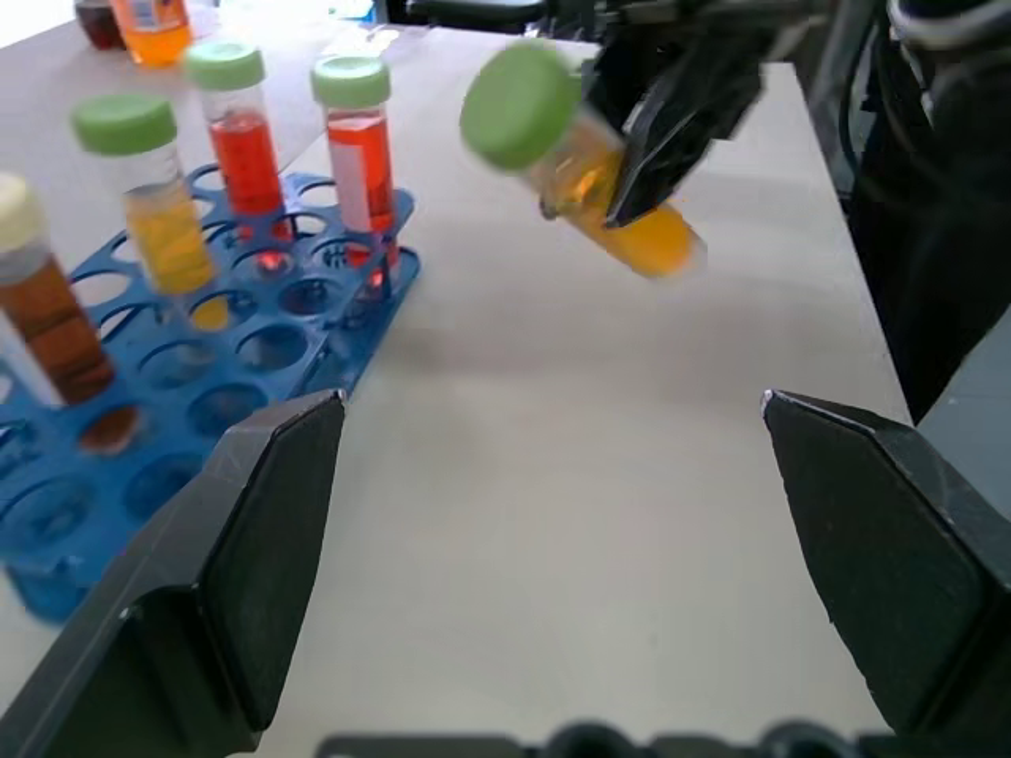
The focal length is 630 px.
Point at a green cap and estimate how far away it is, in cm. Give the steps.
Position in the image: (522, 103)
Opposite edges: (482, 157), (557, 54)
Apparent span = sqrt((557 - 482)^2 + (157 - 54)^2) = 127 px
Actual span: about 3.7 cm
Depth = focal length * actual span / apparent span = 630 * 3.7 / 127 = 18.4 cm
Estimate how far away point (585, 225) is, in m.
0.21
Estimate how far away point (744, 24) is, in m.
0.18
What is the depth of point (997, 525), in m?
0.06
